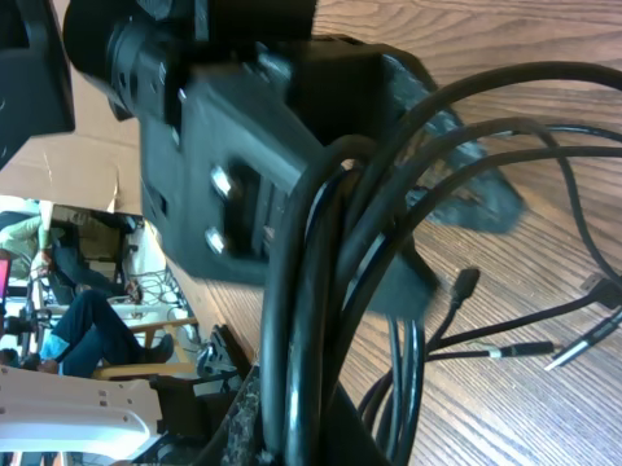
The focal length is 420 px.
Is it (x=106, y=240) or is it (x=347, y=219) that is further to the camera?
(x=106, y=240)

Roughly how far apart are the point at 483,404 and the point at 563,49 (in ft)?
0.91

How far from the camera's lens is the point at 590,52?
296 millimetres

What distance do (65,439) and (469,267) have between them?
1.237 feet

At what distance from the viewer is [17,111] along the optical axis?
165 mm

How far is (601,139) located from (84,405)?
1.521 ft

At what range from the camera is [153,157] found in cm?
13.2

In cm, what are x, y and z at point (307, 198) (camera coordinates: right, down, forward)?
(-0.1, -0.6, 7.9)

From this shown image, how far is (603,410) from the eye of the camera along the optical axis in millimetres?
267

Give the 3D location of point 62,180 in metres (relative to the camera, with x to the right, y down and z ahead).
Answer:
(-0.484, -0.102, 0.811)

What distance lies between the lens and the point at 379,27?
469 mm

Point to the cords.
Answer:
(324, 322)

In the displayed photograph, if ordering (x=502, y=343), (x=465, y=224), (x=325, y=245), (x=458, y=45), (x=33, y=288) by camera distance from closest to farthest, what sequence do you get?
(x=325, y=245), (x=465, y=224), (x=502, y=343), (x=458, y=45), (x=33, y=288)

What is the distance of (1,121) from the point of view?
16.5 cm

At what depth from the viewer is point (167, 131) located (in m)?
0.12

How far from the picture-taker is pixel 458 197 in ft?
0.51

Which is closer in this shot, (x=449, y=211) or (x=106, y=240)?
(x=449, y=211)

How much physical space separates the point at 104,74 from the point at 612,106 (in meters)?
0.31
